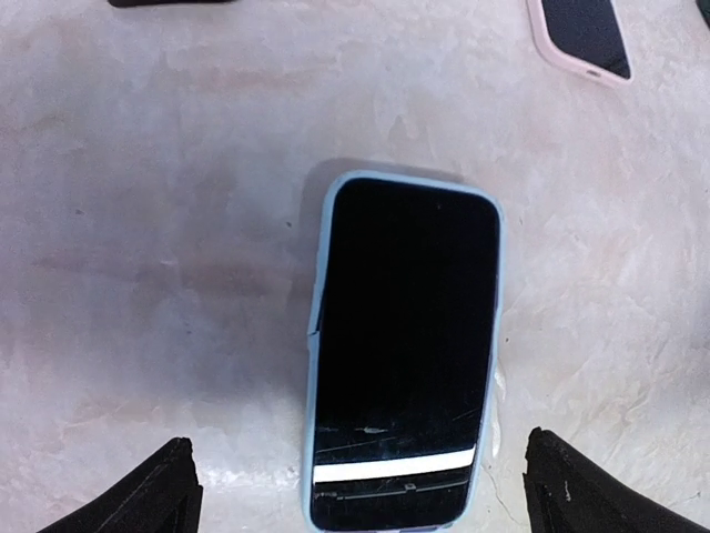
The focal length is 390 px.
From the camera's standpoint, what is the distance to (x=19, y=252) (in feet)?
0.411

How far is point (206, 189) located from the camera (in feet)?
0.474

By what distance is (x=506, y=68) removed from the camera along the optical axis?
17.7cm

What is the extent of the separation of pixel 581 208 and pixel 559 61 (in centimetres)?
8.5

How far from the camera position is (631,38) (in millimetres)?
207

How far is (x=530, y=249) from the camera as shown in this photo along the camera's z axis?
0.173 meters

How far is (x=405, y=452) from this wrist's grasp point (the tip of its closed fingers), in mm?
58

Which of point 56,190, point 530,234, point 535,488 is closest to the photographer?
point 535,488

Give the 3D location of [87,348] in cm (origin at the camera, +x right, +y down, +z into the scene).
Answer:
(-10.9, 3.3, 13.1)

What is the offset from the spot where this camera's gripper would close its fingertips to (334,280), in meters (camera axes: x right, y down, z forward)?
(-0.009, -0.046, 0.047)

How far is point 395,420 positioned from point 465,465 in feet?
0.134

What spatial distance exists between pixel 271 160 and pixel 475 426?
13.8 centimetres

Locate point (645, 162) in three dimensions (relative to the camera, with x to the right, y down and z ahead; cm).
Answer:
(18.5, -6.7, 19.7)

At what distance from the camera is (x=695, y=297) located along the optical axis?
0.205 meters

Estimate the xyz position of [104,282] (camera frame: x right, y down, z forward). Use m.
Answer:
(-0.100, 0.006, 0.134)

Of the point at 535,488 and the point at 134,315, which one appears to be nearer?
the point at 535,488

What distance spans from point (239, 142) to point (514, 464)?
19.6cm

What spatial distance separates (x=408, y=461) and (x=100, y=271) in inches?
5.74

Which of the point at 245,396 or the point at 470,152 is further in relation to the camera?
the point at 470,152

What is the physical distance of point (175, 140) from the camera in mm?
142

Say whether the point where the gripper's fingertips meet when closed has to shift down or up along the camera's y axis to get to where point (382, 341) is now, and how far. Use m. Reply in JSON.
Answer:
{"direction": "up", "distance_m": 0.023}

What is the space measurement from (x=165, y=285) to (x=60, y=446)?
9.2cm

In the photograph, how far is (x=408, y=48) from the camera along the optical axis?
0.165 m

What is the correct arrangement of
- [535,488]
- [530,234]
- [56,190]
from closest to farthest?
[535,488] → [56,190] → [530,234]

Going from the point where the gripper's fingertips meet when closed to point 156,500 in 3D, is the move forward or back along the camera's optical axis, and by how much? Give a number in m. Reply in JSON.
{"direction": "back", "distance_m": 0.022}

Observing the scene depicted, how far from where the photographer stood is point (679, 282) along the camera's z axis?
20.1 cm
